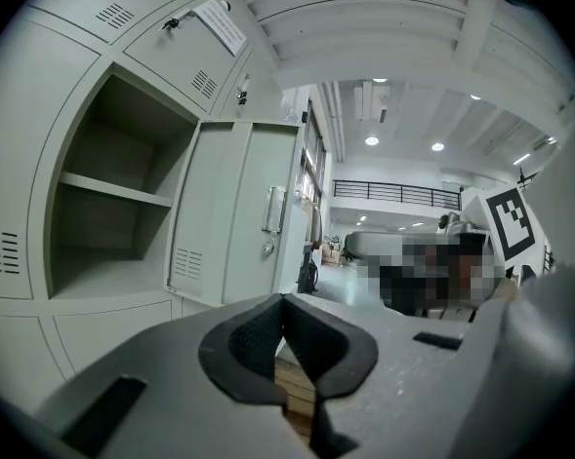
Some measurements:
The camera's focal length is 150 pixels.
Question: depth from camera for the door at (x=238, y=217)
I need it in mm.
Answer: 286mm

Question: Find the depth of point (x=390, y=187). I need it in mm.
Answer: 5426mm

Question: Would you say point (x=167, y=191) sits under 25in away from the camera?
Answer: Yes

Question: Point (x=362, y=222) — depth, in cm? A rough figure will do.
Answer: 652cm

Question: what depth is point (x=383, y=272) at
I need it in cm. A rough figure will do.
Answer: 14cm

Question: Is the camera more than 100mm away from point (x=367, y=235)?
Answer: Yes

